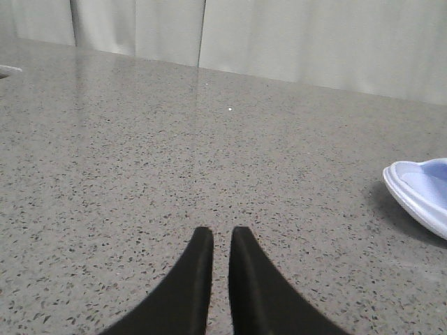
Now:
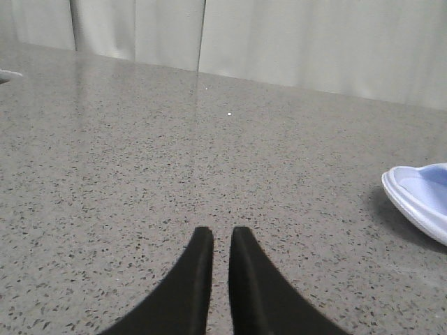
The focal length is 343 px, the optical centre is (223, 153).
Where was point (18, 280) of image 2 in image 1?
[18, 275]
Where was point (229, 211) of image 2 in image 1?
[230, 206]
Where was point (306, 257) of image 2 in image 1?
[307, 252]
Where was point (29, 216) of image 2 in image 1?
[29, 211]
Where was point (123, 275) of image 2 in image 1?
[123, 269]
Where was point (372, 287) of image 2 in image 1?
[373, 282]
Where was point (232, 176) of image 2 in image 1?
[233, 171]
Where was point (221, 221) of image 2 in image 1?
[221, 216]
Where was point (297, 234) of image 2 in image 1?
[298, 229]
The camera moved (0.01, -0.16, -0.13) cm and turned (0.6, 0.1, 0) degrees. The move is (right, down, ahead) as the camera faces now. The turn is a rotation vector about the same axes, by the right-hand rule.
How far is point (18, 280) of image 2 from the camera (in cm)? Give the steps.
Same point in image 1: (18, 275)
Lens distortion: small
With the camera's turn undone = (18, 275) rotated by (-0.6, -0.1, 0) degrees = (16, 279)
Disparity in x = 16 − 18 = -2 px, too small to triangulate
Estimated depth ≈ 18.3 cm
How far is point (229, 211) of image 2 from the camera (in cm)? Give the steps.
Same point in image 1: (230, 206)
Lens distortion: small
With the camera's turn undone = (230, 206) rotated by (-0.6, -0.1, 0) degrees = (229, 210)
Disparity in y = 210 − 211 = -1 px, too small to triangulate
Estimated depth ≈ 26.0 cm
